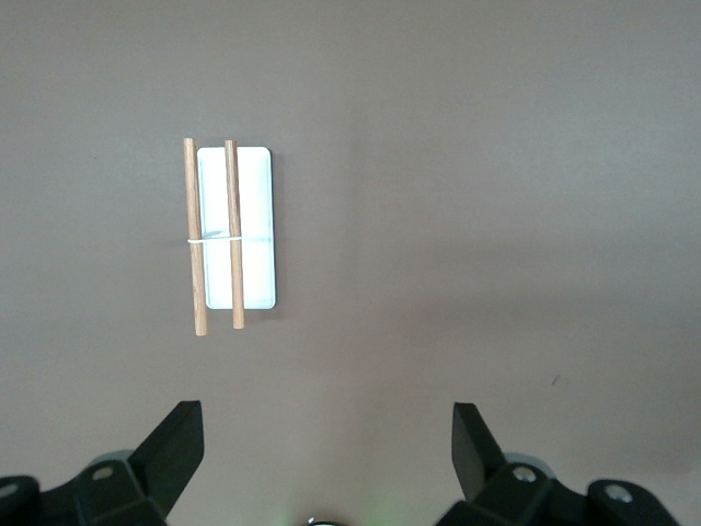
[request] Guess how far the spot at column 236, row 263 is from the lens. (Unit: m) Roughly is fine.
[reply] 0.55
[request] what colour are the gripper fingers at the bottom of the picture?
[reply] black
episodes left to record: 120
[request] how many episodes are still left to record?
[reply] there are 120 episodes left to record.
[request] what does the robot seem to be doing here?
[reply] maybe approaching an object, hard to tell
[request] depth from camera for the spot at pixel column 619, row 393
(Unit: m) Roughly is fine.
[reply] 0.69
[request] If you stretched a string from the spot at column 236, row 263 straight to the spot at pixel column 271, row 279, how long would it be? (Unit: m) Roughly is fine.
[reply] 0.10
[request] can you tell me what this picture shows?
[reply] a pale rectangular piece with two wooden rods across it sits on a plain grey surface, with two dark gripper fingers at the bottom edge.
